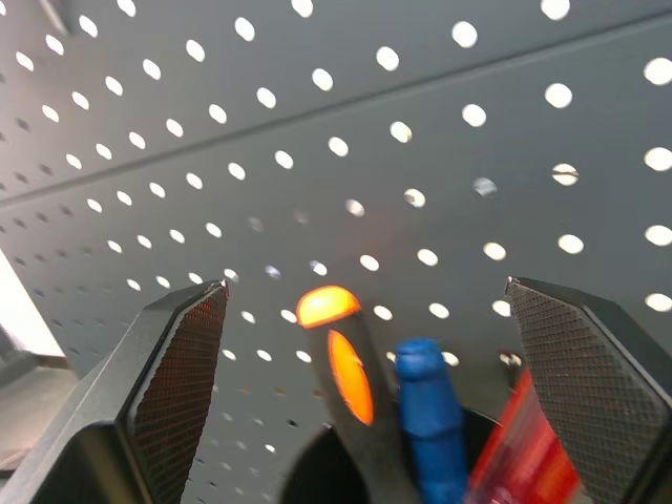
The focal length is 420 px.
What is the Euclidean distance between the spot at pixel (518, 65) and the spot at pixel (578, 183) (mm)?
41
Please report the distance between the lens and the spot at pixel (101, 69). Answer in mm.
189
Could you estimate how far the spot at pixel (47, 238) is from the camera (mm)?
261
